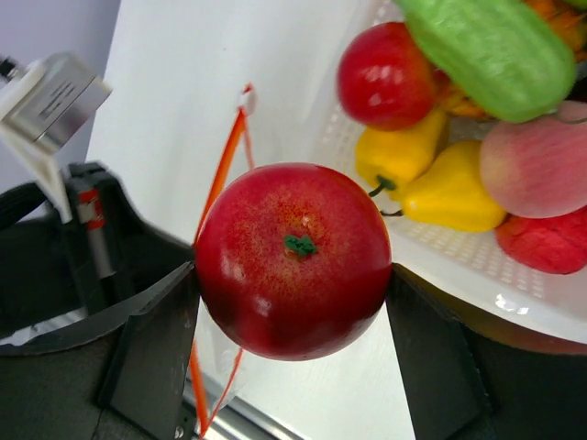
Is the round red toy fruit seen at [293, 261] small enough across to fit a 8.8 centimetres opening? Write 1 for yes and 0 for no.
1
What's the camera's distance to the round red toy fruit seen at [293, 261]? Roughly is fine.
Estimated at 11 centimetres.
